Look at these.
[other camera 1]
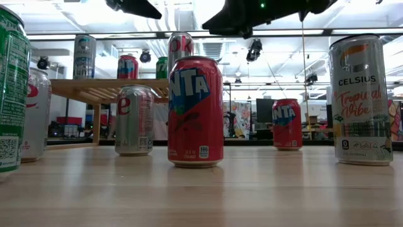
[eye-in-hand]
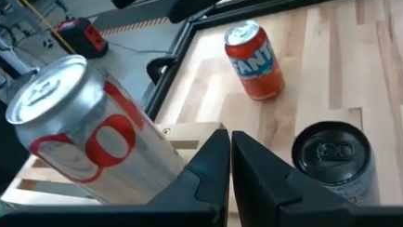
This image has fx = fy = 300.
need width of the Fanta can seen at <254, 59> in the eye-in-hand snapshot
63 mm

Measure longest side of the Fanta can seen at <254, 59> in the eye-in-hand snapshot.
126 mm

